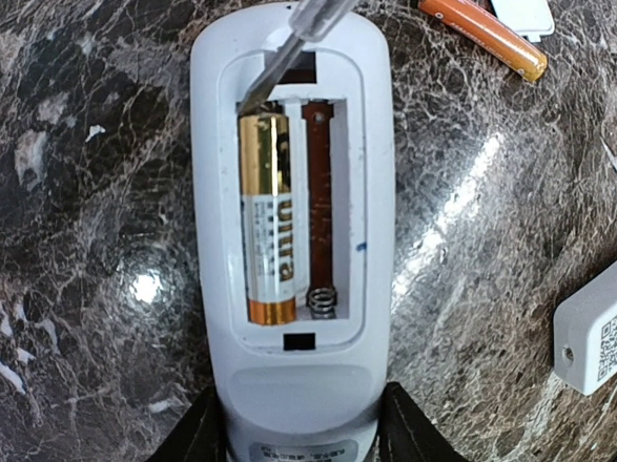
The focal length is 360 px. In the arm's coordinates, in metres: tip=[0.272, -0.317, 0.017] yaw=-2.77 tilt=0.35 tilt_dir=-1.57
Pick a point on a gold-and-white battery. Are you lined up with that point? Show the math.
Gold-and-white battery: at (263, 131)
Where the gripper would land: (303, 402)
Error right in the image ~ -0.009 m
Error up in the image ~ 0.071 m
Image right, in the arm's axes = (cos(yaw), sin(yaw)) = (cos(-2.77), sin(-2.77)) = (-0.932, -0.363)
Image up, in the arm's axes = (-sin(yaw), cos(yaw)) = (0.363, -0.932)
Move = error right * image right + error up * image up = -0.009 * (-0.932, -0.363) + 0.071 * (0.363, -0.932) = (0.034, -0.063) m
Target = tip + move = (0.272, -0.317) + (0.034, -0.063) = (0.306, -0.380) m
Distance to move = sqrt(0.034**2 + (-0.063)**2) = 0.072 m
Lined up (within 0.02 m)? 0.072 >= 0.02, so no
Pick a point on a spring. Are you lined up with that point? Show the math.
Spring: at (321, 299)
Where the gripper would land: (303, 402)
Error right in the image ~ 0.003 m
Error up in the image ~ 0.035 m
Image right, in the arm's axes = (cos(yaw), sin(yaw)) = (cos(-2.77), sin(-2.77)) = (-0.932, -0.363)
Image up, in the arm's axes = (-sin(yaw), cos(yaw)) = (0.363, -0.932)
Move = error right * image right + error up * image up = 0.003 * (-0.932, -0.363) + 0.035 * (0.363, -0.932) = (0.010, -0.034) m
Target = tip + move = (0.272, -0.317) + (0.010, -0.034) = (0.282, -0.351) m
Distance to move = sqrt(0.010**2 + (-0.034)**2) = 0.035 m
Lined up (within 0.02 m)? 0.035 >= 0.02, so no
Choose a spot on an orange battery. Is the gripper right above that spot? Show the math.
Orange battery: at (443, 2)
Where the gripper would land: (303, 402)
Error right in the image ~ 0.040 m
Error up in the image ~ 0.110 m
Image right, in the arm's axes = (cos(yaw), sin(yaw)) = (cos(-2.77), sin(-2.77)) = (-0.932, -0.363)
Image up, in the arm's axes = (-sin(yaw), cos(yaw)) = (0.363, -0.932)
Move = error right * image right + error up * image up = 0.040 * (-0.932, -0.363) + 0.110 * (0.363, -0.932) = (0.003, -0.117) m
Target = tip + move = (0.272, -0.317) + (0.003, -0.117) = (0.275, -0.434) m
Distance to move = sqrt(0.003**2 + (-0.117)**2) = 0.117 m
Lined up (within 0.02 m)? 0.117 >= 0.02, so no
